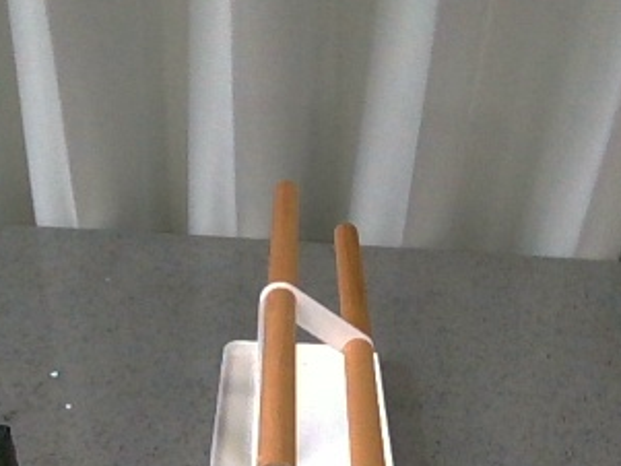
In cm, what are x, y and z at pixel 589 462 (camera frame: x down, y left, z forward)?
(14.3, -17.2, 50.9)

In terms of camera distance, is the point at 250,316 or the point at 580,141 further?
the point at 580,141

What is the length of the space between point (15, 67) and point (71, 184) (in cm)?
10.6

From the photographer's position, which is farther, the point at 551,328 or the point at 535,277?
the point at 535,277

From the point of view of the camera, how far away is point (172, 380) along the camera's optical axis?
0.549 m

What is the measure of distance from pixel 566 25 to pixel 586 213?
15.9 cm

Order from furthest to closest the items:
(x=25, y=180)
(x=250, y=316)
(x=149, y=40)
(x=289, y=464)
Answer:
(x=25, y=180)
(x=149, y=40)
(x=250, y=316)
(x=289, y=464)

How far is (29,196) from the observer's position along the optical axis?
0.748m

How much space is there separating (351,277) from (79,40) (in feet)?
1.053

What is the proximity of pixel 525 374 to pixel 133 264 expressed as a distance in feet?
1.059

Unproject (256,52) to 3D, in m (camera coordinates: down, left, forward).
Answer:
(-0.138, 0.042, 0.644)

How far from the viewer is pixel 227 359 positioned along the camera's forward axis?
56.5 cm

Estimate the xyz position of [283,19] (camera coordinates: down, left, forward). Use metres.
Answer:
(-0.162, 0.021, 0.640)

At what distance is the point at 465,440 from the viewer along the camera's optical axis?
0.520 m

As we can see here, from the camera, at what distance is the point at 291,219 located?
46.7 centimetres

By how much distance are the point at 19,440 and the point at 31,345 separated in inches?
3.97

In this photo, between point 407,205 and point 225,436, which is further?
point 407,205

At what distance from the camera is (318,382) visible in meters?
0.554

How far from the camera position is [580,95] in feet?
2.238

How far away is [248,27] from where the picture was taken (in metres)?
0.632

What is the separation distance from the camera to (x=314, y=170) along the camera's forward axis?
28.62 inches

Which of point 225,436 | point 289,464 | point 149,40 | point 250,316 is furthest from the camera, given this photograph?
point 149,40

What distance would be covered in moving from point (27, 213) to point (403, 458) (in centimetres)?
44.2
